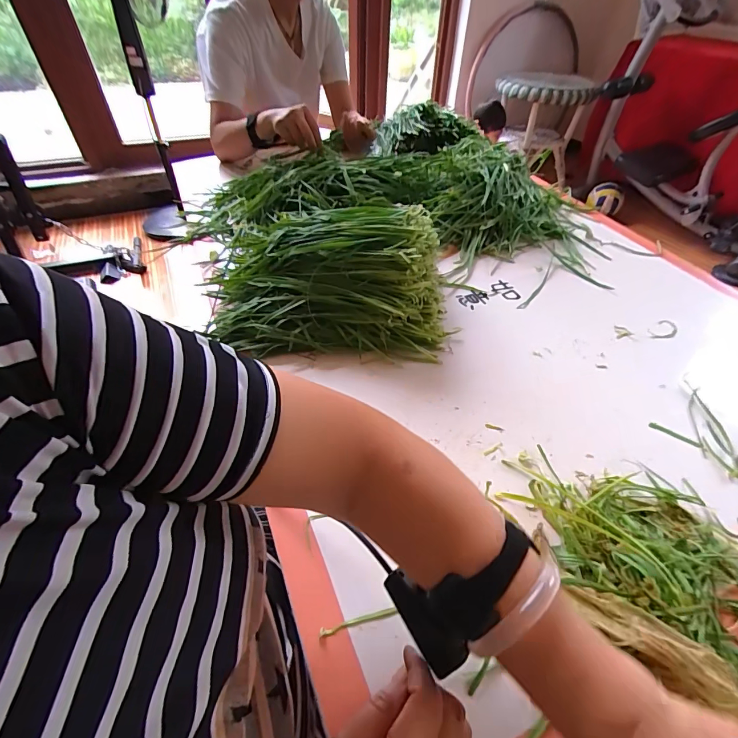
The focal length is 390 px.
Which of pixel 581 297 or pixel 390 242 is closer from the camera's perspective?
pixel 390 242

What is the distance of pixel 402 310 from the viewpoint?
0.474 meters

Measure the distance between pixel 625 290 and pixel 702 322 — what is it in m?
0.112

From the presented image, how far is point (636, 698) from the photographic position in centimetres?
20.8

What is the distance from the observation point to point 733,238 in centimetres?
211.7

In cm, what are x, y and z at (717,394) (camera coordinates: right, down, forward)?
(42.9, 3.2, 47.9)

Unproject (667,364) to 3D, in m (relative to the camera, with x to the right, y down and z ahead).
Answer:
(0.392, -0.006, 0.512)

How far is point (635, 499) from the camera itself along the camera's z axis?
1.253 ft

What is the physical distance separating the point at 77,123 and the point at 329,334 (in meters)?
2.474

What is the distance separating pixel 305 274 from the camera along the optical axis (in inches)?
20.31

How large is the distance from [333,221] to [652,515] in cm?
48.4

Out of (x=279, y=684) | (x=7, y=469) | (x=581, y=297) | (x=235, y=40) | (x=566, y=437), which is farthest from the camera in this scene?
(x=235, y=40)

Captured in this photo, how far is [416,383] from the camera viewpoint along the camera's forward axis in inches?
18.91

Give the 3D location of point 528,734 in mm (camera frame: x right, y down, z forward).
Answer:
(109, 249, 266)

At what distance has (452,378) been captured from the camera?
0.485 meters

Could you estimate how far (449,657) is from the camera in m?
0.260

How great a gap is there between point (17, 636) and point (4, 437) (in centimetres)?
7.0

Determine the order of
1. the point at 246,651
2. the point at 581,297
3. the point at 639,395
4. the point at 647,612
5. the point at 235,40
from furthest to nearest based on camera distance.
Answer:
the point at 235,40, the point at 581,297, the point at 639,395, the point at 647,612, the point at 246,651

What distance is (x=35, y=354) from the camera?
0.147 metres

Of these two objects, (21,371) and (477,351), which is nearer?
(21,371)

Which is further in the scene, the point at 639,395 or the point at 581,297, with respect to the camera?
the point at 581,297

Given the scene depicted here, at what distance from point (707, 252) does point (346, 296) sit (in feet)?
8.296

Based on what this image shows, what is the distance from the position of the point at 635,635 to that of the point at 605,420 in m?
0.231
